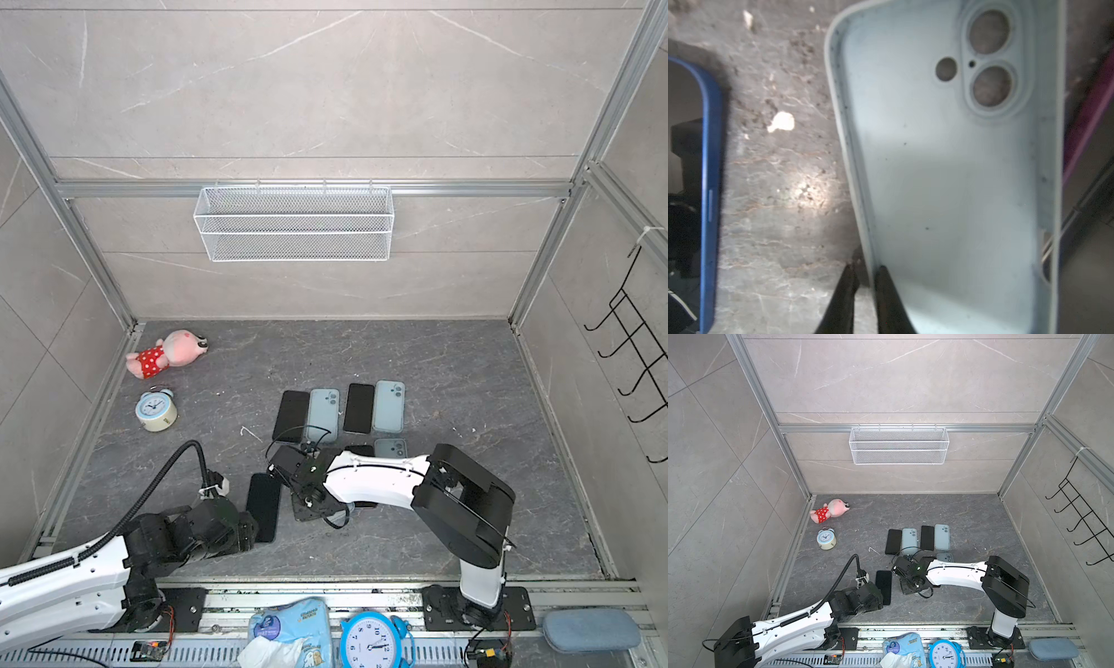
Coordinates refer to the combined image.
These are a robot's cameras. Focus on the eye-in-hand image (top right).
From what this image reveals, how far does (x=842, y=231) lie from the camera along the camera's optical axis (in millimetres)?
91

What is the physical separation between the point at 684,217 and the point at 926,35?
0.436 feet

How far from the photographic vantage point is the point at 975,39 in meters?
0.07

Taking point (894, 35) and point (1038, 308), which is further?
point (1038, 308)

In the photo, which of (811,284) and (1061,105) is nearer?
(1061,105)

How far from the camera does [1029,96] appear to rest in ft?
0.25

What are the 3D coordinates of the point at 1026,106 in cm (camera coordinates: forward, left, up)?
(7.7, -4.9, 2.1)

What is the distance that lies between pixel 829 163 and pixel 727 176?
5.1 cm

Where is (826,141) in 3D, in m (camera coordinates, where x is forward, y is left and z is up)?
(0.079, 0.029, 0.010)

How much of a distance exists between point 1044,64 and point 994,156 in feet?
0.11

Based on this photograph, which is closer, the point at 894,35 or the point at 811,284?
the point at 894,35

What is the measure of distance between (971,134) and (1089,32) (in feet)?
0.16

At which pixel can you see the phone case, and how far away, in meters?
(957,173), 0.083 meters

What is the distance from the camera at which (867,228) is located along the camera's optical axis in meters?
0.09

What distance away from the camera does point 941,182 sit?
8.4cm

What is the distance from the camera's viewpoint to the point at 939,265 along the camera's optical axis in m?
0.09

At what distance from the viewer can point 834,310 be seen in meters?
0.06

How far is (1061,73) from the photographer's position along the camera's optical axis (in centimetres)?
7.2
